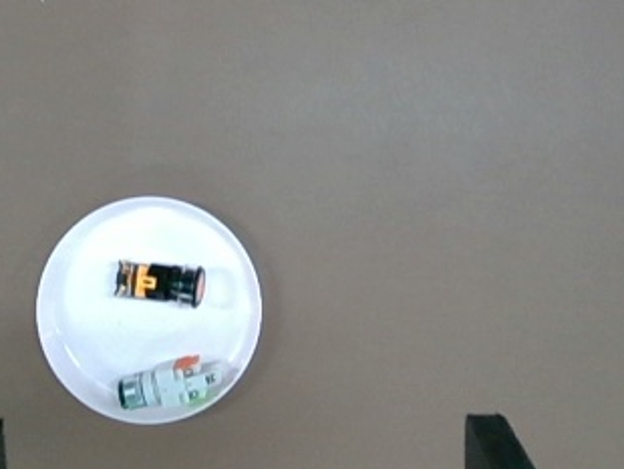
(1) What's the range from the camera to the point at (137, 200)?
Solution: 25.2 inches
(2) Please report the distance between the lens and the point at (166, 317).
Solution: 25.9 inches
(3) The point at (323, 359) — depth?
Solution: 26.3 inches
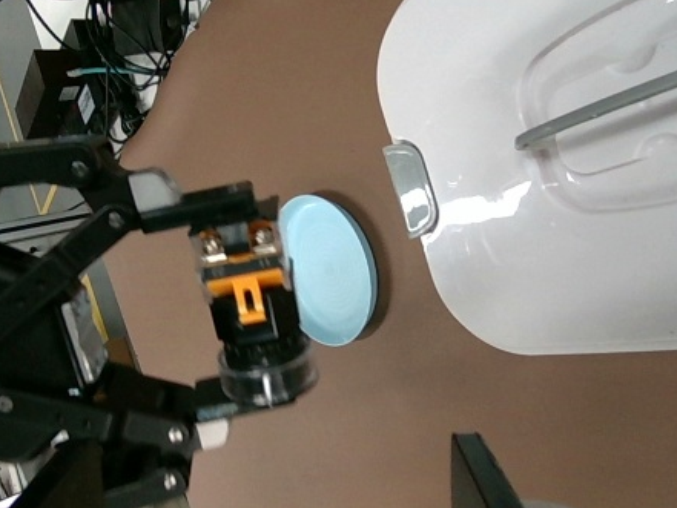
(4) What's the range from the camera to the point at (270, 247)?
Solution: 8.8 inches
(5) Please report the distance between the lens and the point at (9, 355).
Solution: 8.5 inches
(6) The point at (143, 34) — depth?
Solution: 36.9 inches
